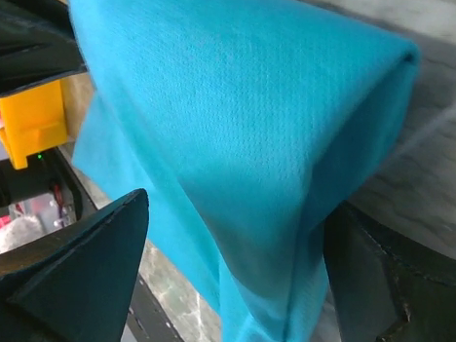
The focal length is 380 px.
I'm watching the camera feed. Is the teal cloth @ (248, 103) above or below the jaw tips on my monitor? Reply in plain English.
In the picture, the teal cloth @ (248, 103) is above the jaw tips.
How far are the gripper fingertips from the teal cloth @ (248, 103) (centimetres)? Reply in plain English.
The Euclidean distance from the gripper fingertips to the teal cloth is 5.8cm.
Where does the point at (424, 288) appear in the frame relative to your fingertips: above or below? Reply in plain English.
The point at (424, 288) appears below the fingertips in the frame.
